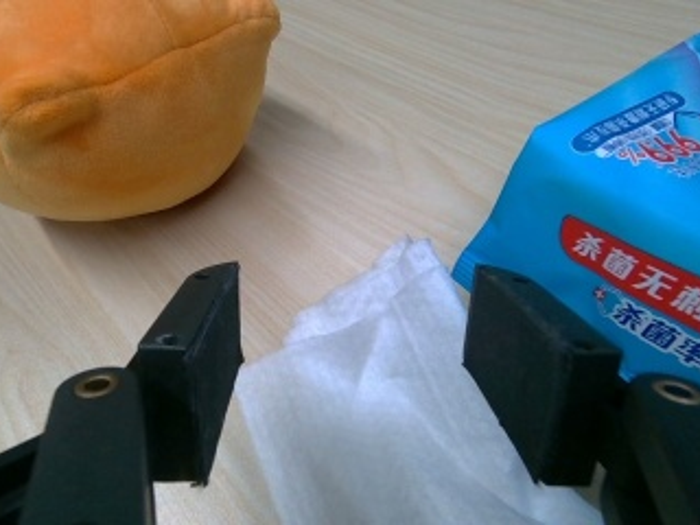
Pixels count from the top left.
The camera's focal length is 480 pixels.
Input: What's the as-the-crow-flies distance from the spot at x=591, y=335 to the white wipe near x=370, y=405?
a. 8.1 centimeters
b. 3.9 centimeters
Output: a
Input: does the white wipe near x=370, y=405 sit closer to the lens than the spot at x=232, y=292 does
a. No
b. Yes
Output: a
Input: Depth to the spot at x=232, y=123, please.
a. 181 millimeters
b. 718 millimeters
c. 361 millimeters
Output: a
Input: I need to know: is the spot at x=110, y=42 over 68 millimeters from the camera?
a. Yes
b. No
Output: a
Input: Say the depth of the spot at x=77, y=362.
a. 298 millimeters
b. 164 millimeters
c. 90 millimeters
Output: b
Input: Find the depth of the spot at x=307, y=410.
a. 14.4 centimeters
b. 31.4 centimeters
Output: a
